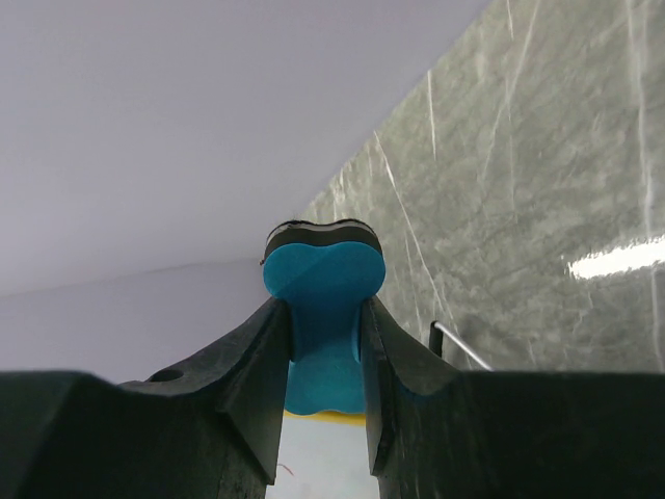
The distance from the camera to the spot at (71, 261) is 619 mm.
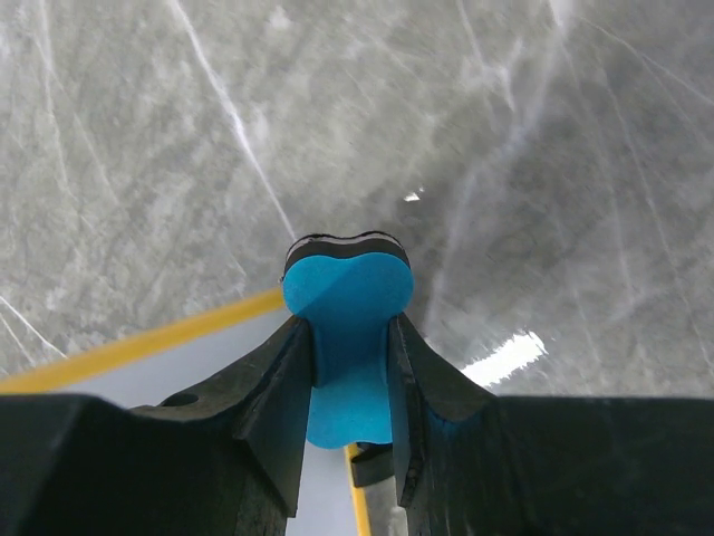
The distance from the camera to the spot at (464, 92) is 148 mm.
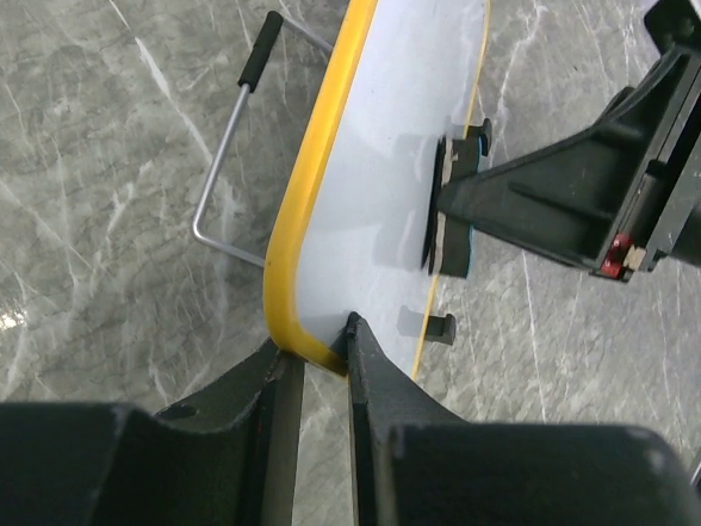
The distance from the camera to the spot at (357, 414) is 77 mm.
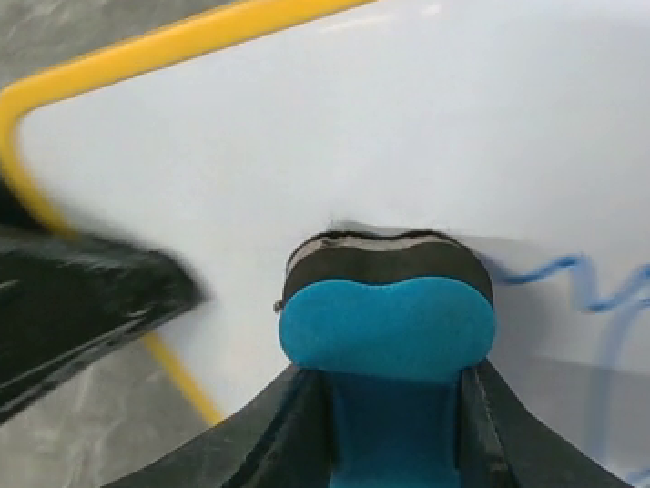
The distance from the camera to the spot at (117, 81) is 151 mm.
